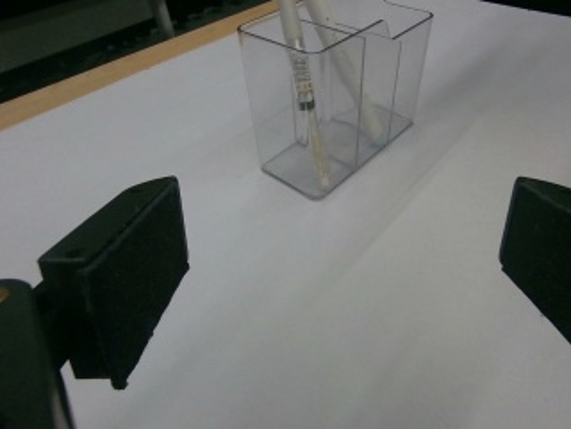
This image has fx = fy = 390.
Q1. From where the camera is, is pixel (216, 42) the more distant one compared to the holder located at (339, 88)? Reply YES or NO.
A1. YES

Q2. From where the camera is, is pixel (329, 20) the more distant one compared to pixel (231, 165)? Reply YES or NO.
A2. NO

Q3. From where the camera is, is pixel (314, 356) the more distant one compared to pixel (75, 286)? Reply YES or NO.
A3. YES

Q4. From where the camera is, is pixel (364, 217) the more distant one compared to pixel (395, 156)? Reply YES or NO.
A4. NO

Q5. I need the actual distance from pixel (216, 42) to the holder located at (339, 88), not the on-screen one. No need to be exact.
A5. 305mm

